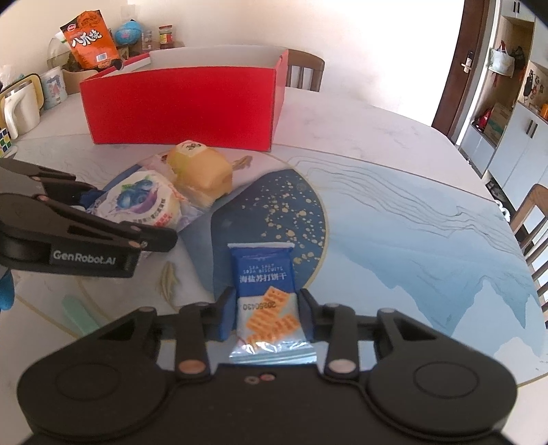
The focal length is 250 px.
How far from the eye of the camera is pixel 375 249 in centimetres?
21.2

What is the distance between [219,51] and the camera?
0.37 metres

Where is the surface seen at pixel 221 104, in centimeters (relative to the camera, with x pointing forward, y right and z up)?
(25.8, -5.3, 14.7)

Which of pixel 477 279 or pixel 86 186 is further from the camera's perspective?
pixel 477 279

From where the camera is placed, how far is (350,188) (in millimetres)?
269

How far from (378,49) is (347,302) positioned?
1.16 m

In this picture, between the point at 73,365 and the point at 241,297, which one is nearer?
the point at 73,365

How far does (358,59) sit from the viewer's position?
2.899 feet

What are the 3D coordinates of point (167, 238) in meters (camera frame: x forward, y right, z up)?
(0.167, -0.070, -0.003)

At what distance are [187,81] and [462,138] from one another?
10.054 feet

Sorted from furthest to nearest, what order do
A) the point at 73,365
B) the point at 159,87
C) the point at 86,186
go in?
the point at 159,87 > the point at 86,186 > the point at 73,365

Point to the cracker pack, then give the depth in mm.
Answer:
[263,291], 143 mm

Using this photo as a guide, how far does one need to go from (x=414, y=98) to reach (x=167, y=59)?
1100 millimetres

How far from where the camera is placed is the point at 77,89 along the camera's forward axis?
0.57 metres

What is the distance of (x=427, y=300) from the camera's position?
0.584ft

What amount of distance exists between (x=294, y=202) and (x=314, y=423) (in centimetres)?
21.7

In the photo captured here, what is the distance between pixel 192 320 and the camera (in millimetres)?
81

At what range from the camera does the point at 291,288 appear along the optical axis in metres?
0.14
